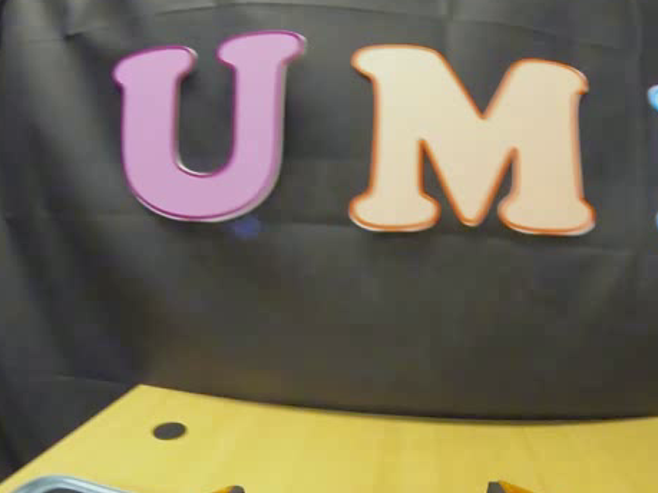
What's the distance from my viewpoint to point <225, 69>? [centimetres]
Depth: 59.0 centimetres.
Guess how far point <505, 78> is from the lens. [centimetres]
Around 55.7 centimetres.
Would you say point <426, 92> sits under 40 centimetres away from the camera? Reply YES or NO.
NO
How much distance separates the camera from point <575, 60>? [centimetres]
The camera is 54.5 centimetres from point <575, 60>.
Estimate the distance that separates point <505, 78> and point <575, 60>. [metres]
Estimated: 0.121 metres.
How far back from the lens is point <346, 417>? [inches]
Estimated at 25.2 inches.
